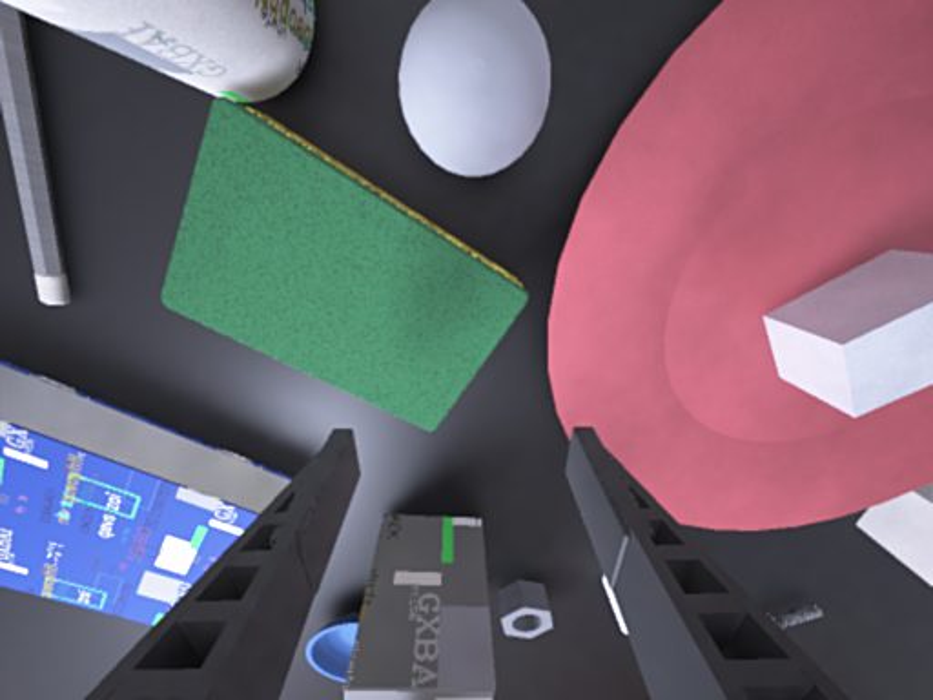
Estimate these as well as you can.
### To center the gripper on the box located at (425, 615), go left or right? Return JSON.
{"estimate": "left"}

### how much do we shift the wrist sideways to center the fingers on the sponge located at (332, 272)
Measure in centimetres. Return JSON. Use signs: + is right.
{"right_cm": -4.5}

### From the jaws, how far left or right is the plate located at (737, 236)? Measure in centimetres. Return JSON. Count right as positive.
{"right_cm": 11.0}

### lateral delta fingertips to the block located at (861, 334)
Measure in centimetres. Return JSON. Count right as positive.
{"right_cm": 14.0}

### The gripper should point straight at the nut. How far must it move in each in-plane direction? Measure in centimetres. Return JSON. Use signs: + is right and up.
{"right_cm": 4.0, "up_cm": -16.0}

